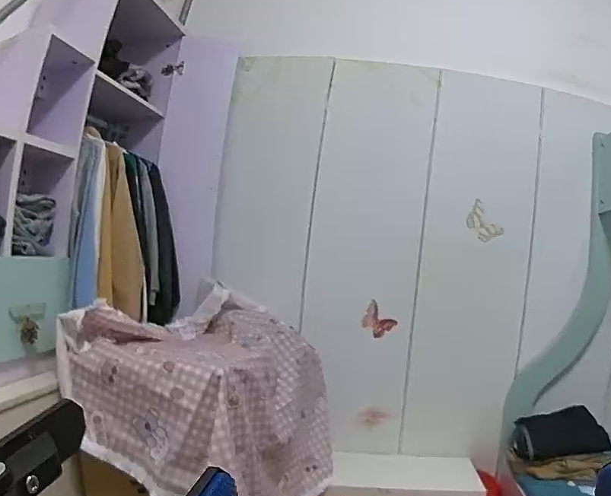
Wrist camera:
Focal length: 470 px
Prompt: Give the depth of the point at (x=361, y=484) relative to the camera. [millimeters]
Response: about 1322 mm

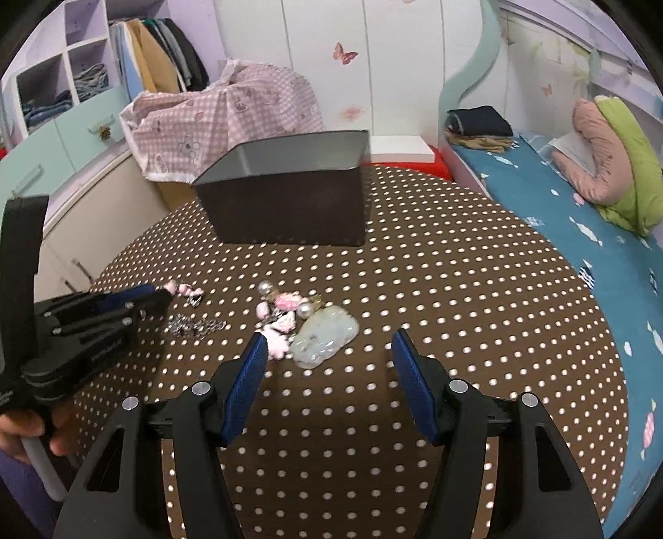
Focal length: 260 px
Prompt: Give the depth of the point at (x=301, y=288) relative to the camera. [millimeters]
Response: about 181 mm

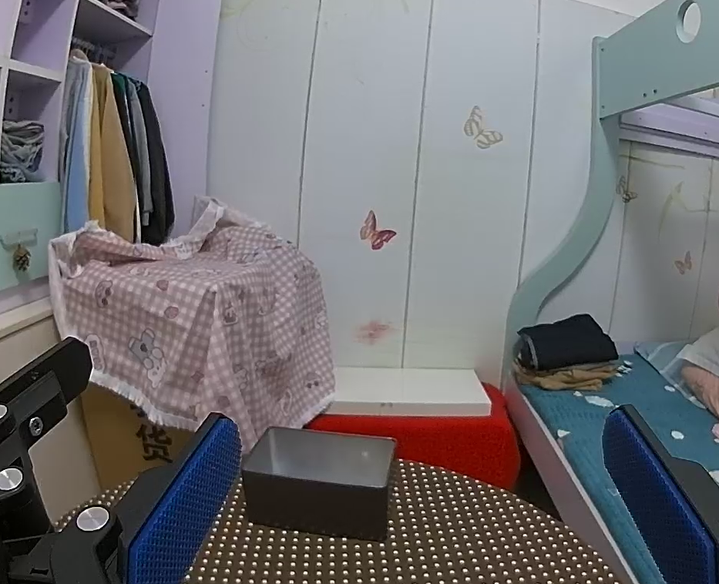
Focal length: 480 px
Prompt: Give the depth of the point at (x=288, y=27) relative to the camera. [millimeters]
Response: about 1504 mm

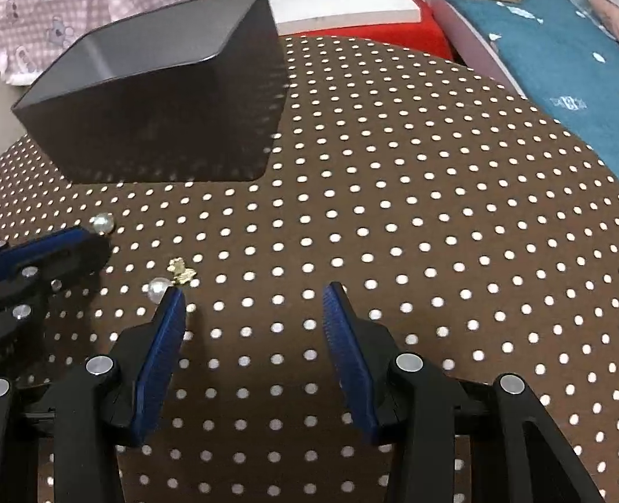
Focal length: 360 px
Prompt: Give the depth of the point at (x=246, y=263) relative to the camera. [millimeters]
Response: about 145 mm

